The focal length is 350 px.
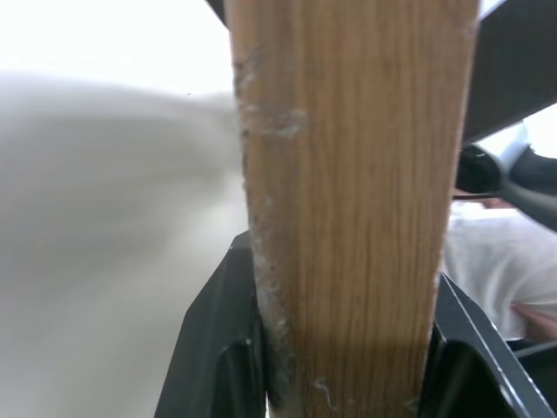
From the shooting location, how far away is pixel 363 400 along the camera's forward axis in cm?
6.1

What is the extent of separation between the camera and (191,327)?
62 mm

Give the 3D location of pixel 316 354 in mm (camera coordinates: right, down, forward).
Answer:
(6, 25, 59)

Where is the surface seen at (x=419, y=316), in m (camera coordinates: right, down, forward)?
(0.024, 0.018, 0.057)

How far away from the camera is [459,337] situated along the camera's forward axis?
5.9cm

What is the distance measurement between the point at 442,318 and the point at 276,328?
31 mm

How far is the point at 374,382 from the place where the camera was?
0.197 ft

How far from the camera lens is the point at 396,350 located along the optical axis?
2.29 inches

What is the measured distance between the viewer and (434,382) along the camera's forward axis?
62 mm

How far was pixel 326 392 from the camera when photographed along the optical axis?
0.201 ft

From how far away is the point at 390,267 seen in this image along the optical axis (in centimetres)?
5.5

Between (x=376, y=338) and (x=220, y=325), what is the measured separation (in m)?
0.027

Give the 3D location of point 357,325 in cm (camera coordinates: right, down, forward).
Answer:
(1.3, 1.9, 5.7)

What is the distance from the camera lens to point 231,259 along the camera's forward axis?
0.244ft

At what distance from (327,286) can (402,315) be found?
1.4 cm
